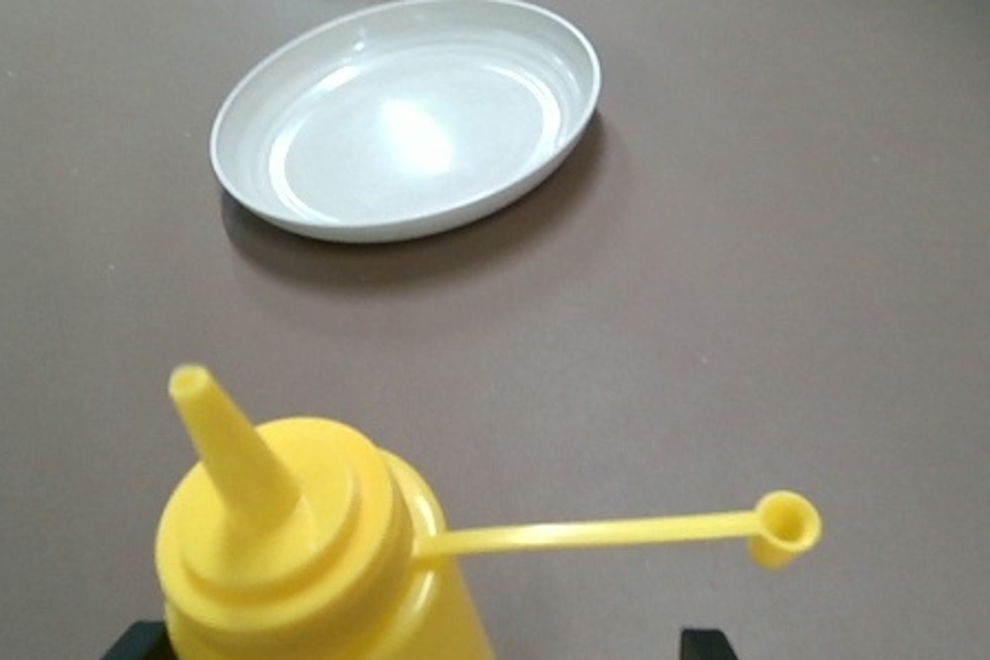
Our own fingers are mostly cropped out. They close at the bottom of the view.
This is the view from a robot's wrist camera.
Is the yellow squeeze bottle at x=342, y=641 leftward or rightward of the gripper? Left.
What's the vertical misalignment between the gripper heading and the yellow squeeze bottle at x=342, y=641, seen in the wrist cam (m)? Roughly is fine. Up 0.02 m.
